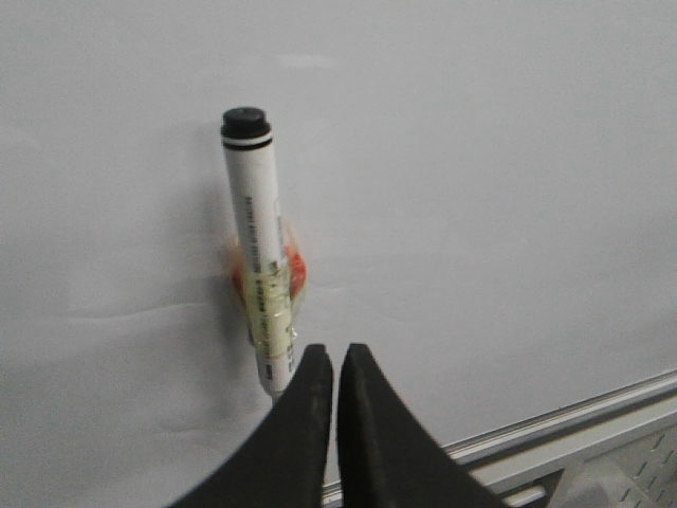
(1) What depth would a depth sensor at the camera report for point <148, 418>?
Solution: Looks like 21.8 centimetres.
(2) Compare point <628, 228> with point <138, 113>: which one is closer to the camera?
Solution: Point <138, 113>, I think.
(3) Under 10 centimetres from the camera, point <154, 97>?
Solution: No.
